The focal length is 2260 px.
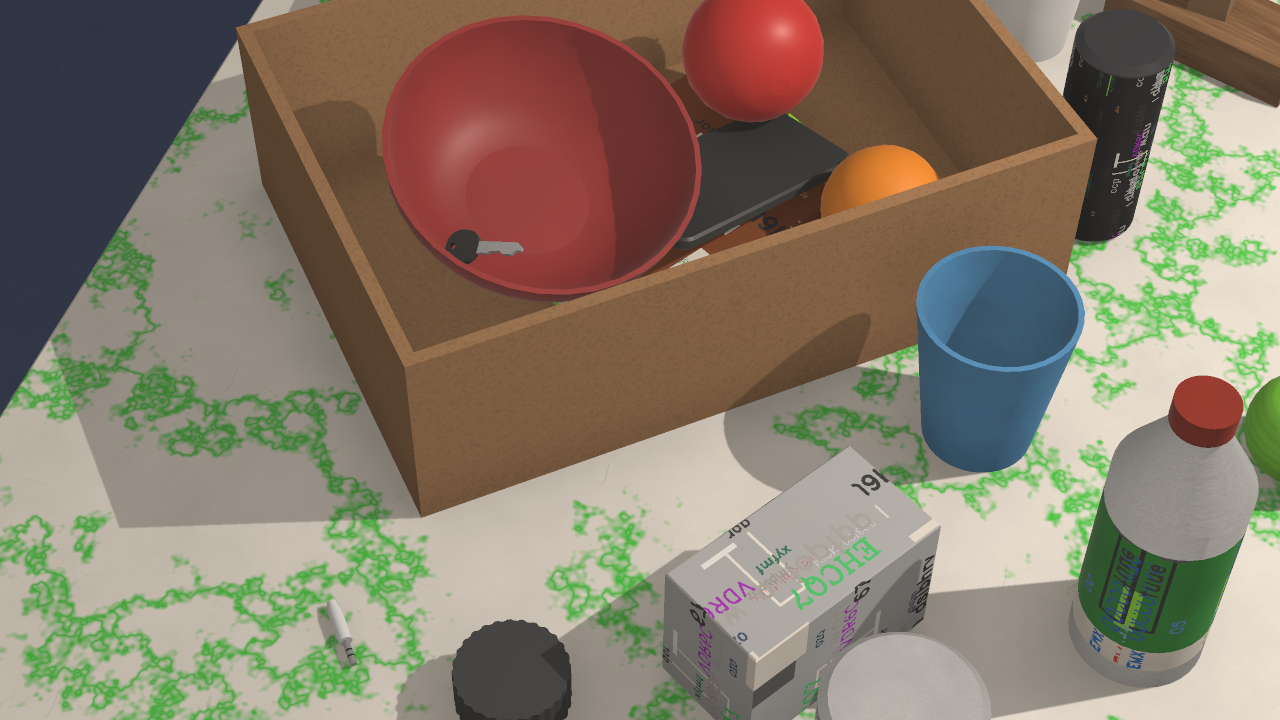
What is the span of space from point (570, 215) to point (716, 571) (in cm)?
26.1

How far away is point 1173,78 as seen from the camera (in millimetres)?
1371

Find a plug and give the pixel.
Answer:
(341,629)

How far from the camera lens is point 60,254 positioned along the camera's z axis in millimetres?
2487

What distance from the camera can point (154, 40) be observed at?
2.712 meters

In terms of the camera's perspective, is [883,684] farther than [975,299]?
No

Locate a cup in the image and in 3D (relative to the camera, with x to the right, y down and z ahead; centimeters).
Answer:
(992, 328), at (18.4, -1.6, 118.2)

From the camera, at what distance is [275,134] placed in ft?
3.950

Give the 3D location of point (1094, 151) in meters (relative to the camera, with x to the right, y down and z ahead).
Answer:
(0.236, -0.108, 1.173)

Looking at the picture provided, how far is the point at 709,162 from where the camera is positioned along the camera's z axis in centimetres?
126.2

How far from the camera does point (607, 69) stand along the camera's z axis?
1.224m

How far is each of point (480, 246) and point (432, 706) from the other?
235 millimetres

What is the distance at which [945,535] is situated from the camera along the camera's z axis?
1.152 meters

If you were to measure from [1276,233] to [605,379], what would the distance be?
417mm

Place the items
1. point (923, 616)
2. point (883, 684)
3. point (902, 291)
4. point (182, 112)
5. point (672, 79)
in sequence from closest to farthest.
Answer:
1. point (883, 684)
2. point (923, 616)
3. point (902, 291)
4. point (672, 79)
5. point (182, 112)

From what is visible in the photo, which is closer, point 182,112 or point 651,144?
point 651,144

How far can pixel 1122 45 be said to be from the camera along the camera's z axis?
1.192 metres

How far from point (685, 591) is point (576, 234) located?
257 mm

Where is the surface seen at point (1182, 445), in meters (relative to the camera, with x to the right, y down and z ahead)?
(0.237, 0.037, 0.987)
